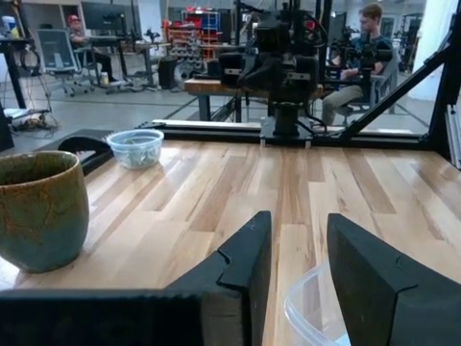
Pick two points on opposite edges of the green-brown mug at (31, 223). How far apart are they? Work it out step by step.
Real span ~ 13.3 cm
Endpoints: (18, 155), (41, 271)
Apparent span = sqrt((41 - 18)**2 + (271 - 155)**2) = 118 px
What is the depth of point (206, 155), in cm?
67.3
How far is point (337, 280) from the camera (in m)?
0.09
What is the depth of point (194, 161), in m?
0.64
